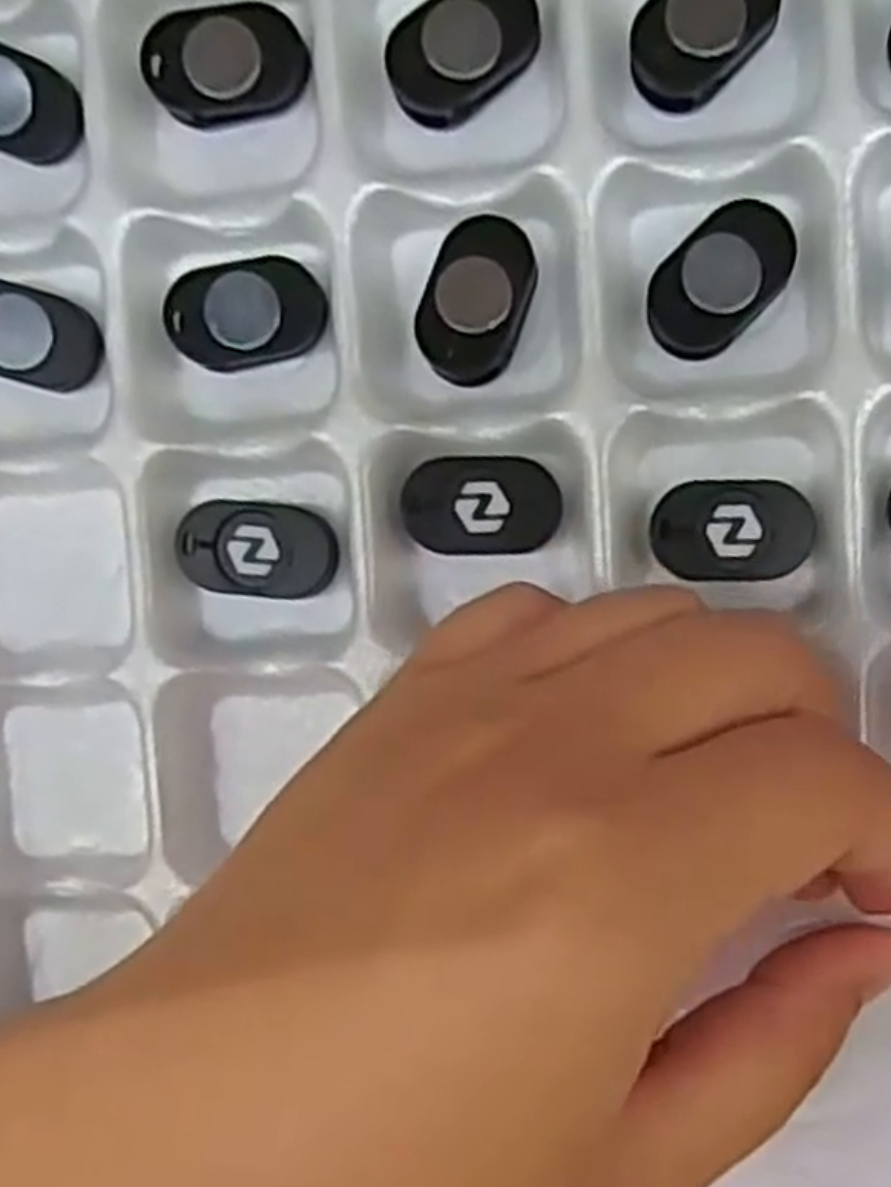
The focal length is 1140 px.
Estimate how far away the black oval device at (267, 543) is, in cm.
21.7
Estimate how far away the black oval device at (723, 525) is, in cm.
20.2
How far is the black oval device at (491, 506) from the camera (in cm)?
20.9
